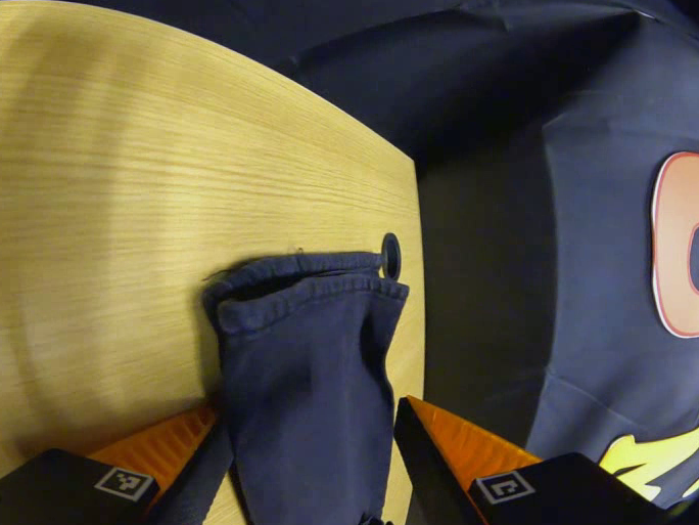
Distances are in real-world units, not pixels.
[request] Measure how far the spot at (525, 270) and the spot at (291, 71) are from each other. Reply in plain English.
[reply] Just about 0.477 m.
[request] Measure how far the spot at (475, 69) and the spot at (137, 474) are from each other. Reply in plain English.
[reply] Just about 0.560 m.
[request] Measure how far the spot at (563, 318) and the spot at (507, 205) are from each other. Reply in plain English.
[reply] Just about 0.181 m.
[request] Depth to the spot at (525, 270), please. Reply in plain English.
[reply] Its depth is about 0.376 m.
[request] the depth at the spot at (291, 71)? Reply in plain English.
[reply] Roughly 0.433 m.
